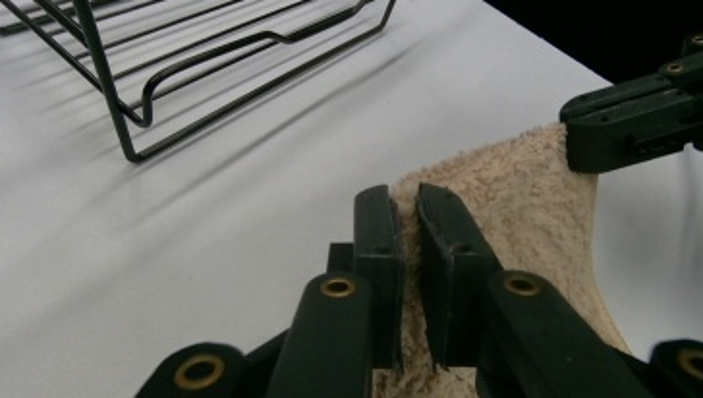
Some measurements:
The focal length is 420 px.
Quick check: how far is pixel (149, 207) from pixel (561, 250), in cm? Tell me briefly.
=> The vector from pixel (149, 207) to pixel (561, 250) has a length of 17.1 cm.
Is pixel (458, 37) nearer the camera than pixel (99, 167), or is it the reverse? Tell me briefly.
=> Pixel (458, 37) and pixel (99, 167) differ in depth, and the closer of them is pixel (99, 167).
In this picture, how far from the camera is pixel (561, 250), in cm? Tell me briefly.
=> In this image, the depth of pixel (561, 250) is roughly 16.3 cm.
